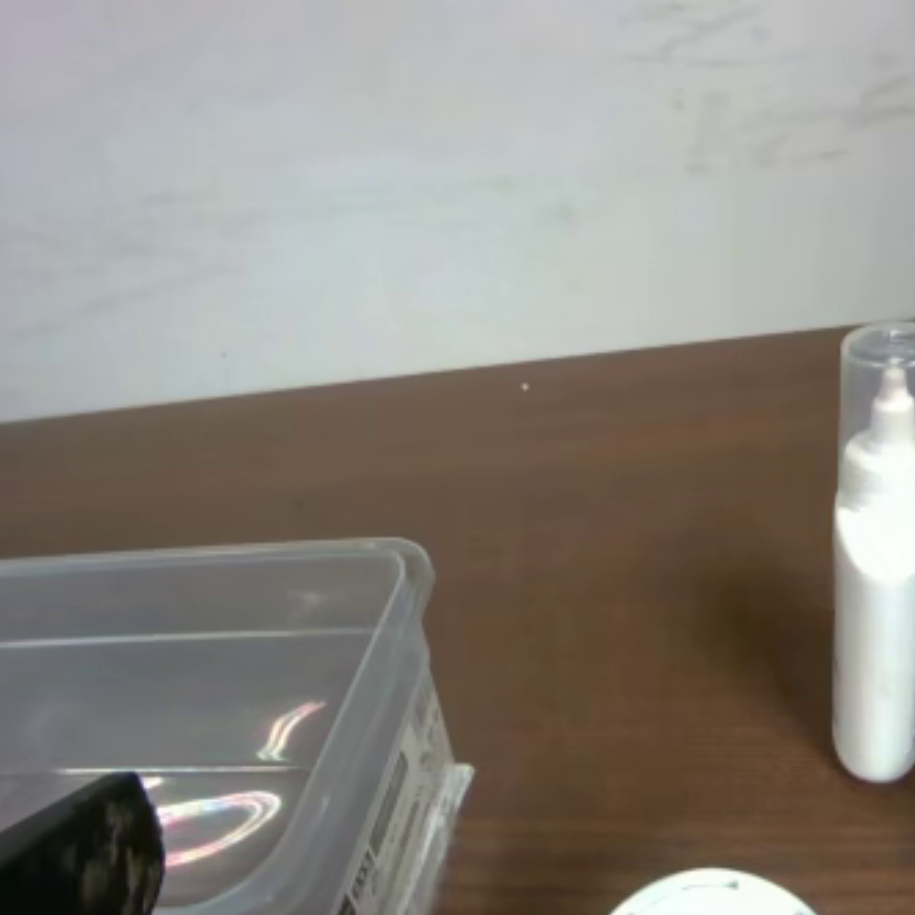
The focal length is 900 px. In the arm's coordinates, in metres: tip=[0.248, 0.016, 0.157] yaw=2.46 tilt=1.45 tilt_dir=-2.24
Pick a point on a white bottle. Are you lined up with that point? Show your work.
White bottle: pixel (891, 505)
Spot straight below the gripper: below the image
Offset right in the image ≈ 0.074 m
Offset up in the image ≈ 0.145 m
Image right, in the arm's axes = (cos(yaw), sin(yaw)) = (cos(2.46), sin(2.46)) = (-0.777, 0.630)
Image up, in the arm's axes = (-sin(yaw), cos(yaw)) = (-0.630, -0.777)
Move = offset right · image right + offset up · image up = 0.074 · (-0.777, 0.630) + 0.145 · (-0.630, -0.777) = (-0.149, -0.066) m
New position = tip + move = (0.248, 0.016) + (-0.149, -0.066) = (0.099, -0.050) m
Distance to move = √((-0.149)² + (-0.066)²) = 0.163 m
Lined up (within 0.02 m)? 0.163 ≥ 0.02, so no
